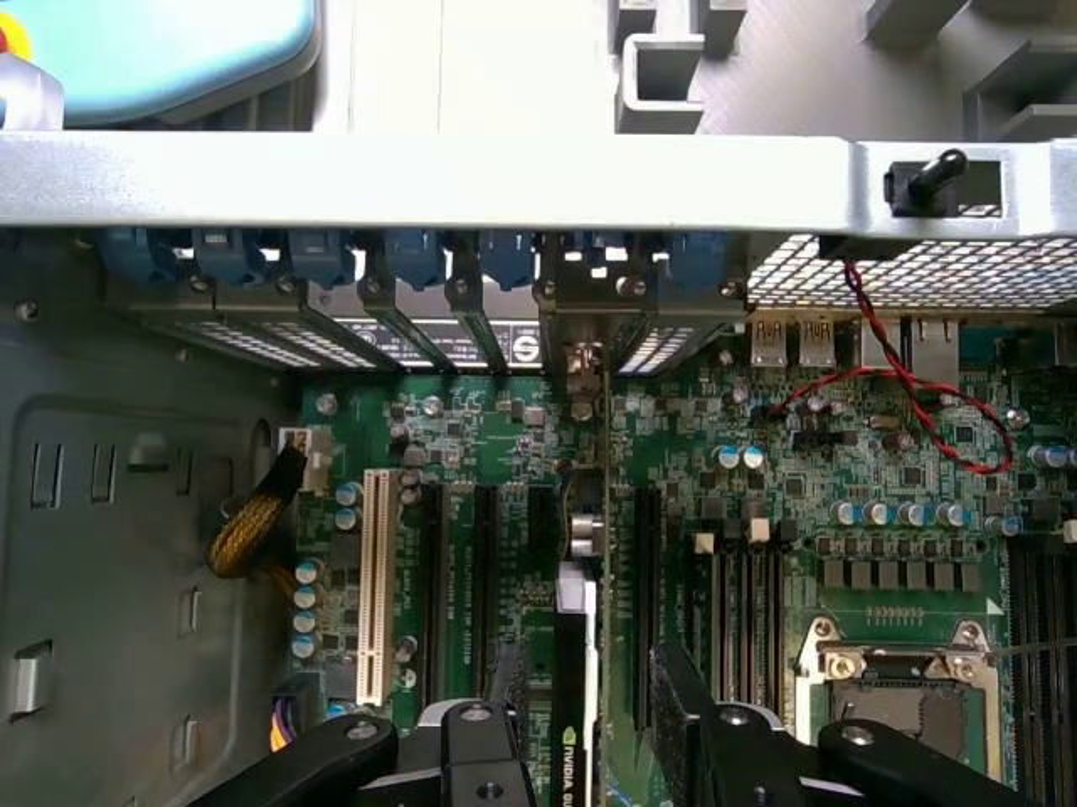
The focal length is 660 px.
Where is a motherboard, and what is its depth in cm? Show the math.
Pixel: (805, 545)
Edge pixels: (296, 593), (1037, 555)
Span in the image = √((1037 − 296)² + (593 − 555)²) = 742 px
True span ≈ 28.0 cm
Depth = focal length × true span ÷ span in the image = 660 × 28.0 ÷ 742 = 24.9 cm
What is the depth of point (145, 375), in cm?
17.4
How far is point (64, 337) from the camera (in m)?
0.143
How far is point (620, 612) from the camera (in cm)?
25.3
